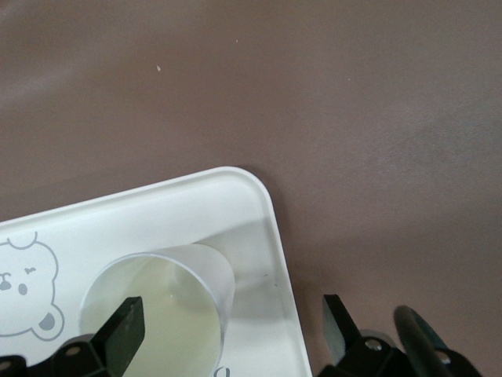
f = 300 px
Judging by the picture, is the gripper right of the tray at pixel x=218, y=207 or left of it?
1: left 2: right
2: right
If the gripper moves 10 centimetres straight forward, do its fingertips overshoot the position level with the tray at pixel x=218, y=207?
1: No 2: Yes
2: Yes
Could you work out how the tray at pixel x=218, y=207 must move to reach the cup at pixel x=185, y=283, in terms of the camera's left/right, up/down and forward/back?
1: 2.5 centimetres to the left; 5.7 centimetres up; 0.1 centimetres forward 2: 2.5 centimetres to the right; 5.7 centimetres up; 0.1 centimetres forward 3: 2.5 centimetres to the left; 5.7 centimetres down; 0.1 centimetres forward 4: 2.5 centimetres to the right; 5.7 centimetres down; 0.1 centimetres forward
3: 2.5 centimetres to the left; 5.7 centimetres down; 0.1 centimetres forward
